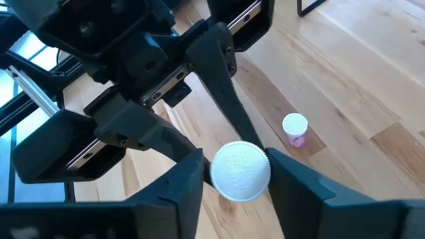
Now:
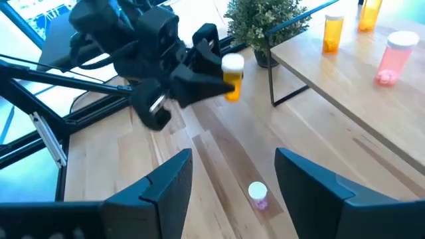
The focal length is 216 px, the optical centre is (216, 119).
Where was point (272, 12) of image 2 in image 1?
out of view
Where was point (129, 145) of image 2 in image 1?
hidden
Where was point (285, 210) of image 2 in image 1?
[326, 144]
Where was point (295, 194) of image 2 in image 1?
on the gripper
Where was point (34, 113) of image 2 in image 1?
[11, 67]
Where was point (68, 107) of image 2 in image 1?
[54, 57]
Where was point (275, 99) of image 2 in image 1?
[303, 7]
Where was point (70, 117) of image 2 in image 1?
[58, 69]
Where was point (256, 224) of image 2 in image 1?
hidden
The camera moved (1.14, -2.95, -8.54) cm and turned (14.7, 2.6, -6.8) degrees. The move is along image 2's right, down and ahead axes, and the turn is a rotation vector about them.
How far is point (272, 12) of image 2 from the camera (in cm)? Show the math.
In image 1: out of view, so can't triangulate
Depth by eye ≈ 42.1 cm
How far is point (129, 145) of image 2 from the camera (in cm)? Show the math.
In image 1: hidden, so can't triangulate
Depth by eye ≈ 52.8 cm
